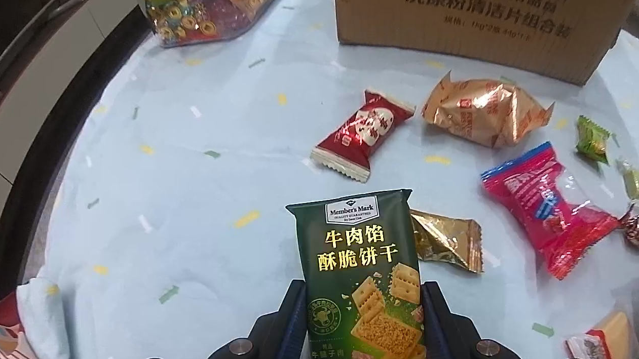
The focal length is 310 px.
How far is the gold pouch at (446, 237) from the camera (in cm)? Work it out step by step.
Actual size ≈ 2.3 cm
Opposite edges: (442, 262), (450, 218)
Size in the image = √((450 − 442)² + (262 − 218)²) = 45 px
Depth = focal length × actual size ÷ size in the image = 310 × 2.3 ÷ 45 = 15.8 cm
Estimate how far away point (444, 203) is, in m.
0.170
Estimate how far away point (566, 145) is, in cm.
19.1
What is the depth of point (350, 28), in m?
0.215
